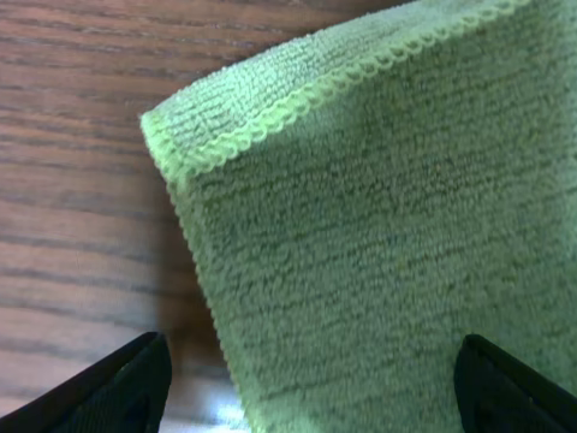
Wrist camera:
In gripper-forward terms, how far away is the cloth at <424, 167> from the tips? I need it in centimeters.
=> Still 1.4 centimeters.
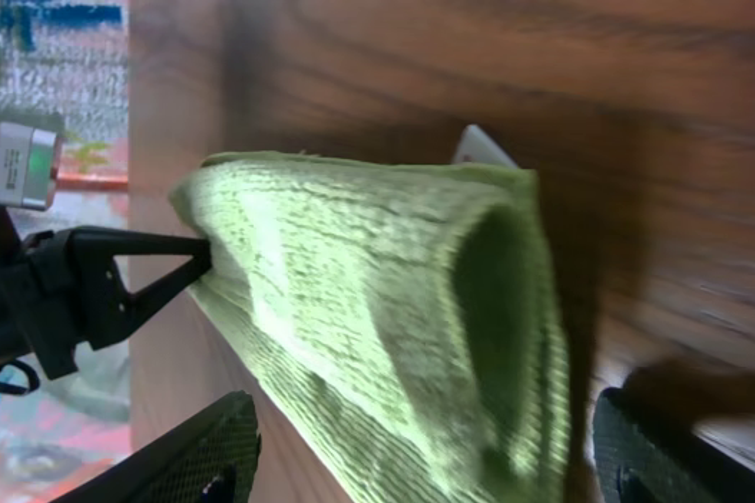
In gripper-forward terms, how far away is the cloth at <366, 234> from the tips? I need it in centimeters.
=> Still 2.3 centimeters.
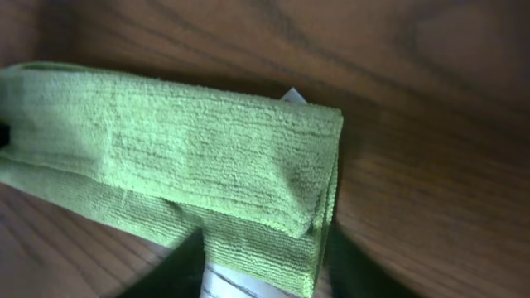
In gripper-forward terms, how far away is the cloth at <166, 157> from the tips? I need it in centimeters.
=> Still 7.2 centimeters.
